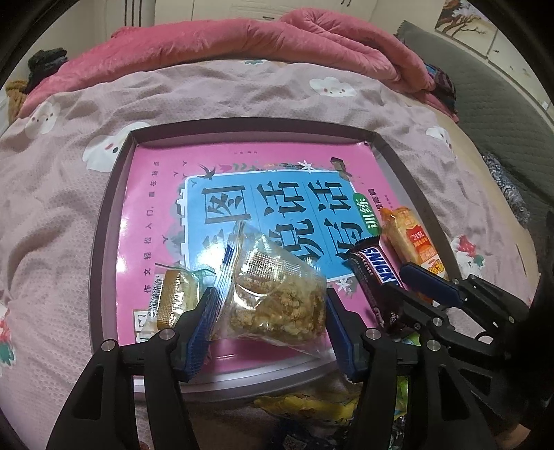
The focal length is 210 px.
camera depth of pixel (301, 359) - 4.9 inches
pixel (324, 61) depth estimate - 18.5 inches
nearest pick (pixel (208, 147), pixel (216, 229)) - pixel (216, 229)
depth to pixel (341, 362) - 2.9 inches
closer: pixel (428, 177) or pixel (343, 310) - pixel (343, 310)
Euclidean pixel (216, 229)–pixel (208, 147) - 3.9 inches
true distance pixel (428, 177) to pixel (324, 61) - 20.0 inches
